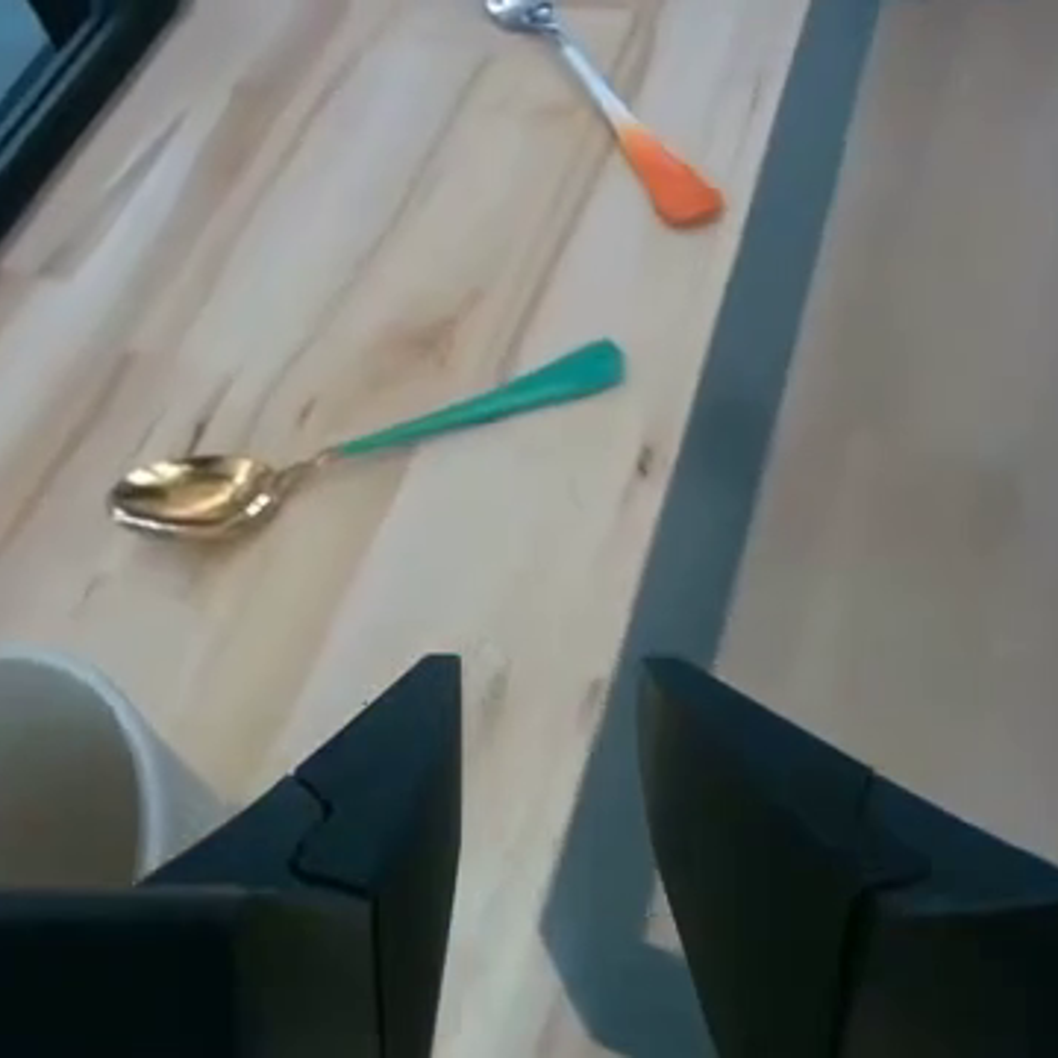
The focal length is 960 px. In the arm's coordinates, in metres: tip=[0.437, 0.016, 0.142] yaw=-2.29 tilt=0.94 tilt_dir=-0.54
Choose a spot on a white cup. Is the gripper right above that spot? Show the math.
White cup: pixel (1, 780)
Spot straight below the gripper: (656, 933)
Offset right in the picture ≈ -0.123 m
Offset up in the picture ≈ 0.020 m
Picture right, in the arm's axes = (cos(yaw), sin(yaw)) = (cos(-2.29), sin(-2.29)) = (-0.659, -0.752)
Picture up, in the arm's axes = (-sin(yaw), cos(yaw)) = (0.752, -0.659)
Move = offset right * picture right + offset up * picture up = -0.123 * (-0.659, -0.752) + 0.020 * (0.752, -0.659) = (0.096, 0.079) m
Target = tip + move = (0.437, 0.016) + (0.096, 0.079) = (0.533, 0.095) m
Distance to move = sqrt(0.096^2 + 0.079^2) = 0.124 m
Lined up (within 0.02 m)? 0.124 >= 0.02, so no
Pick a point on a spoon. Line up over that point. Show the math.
Spoon: pixel (204, 498)
Spot straight below the gripper: (656, 933)
Offset right in the picture ≈ -0.132 m
Offset up in the picture ≈ 0.137 m
Picture right, in the arm's axes = (cos(yaw), sin(yaw)) = (cos(-2.29), sin(-2.29)) = (-0.659, -0.752)
Picture up, in the arm's axes = (-sin(yaw), cos(yaw)) = (0.752, -0.659)
Move = offset right * picture right + offset up * picture up = -0.132 * (-0.659, -0.752) + 0.137 * (0.752, -0.659) = (0.190, 0.009) m
Target = tip + move = (0.437, 0.016) + (0.190, 0.009) = (0.627, 0.025) m
Distance to move = sqrt(0.190^2 + 0.009^2) = 0.190 m
Already lined up (within 0.02 m)? 0.190 >= 0.02, so no
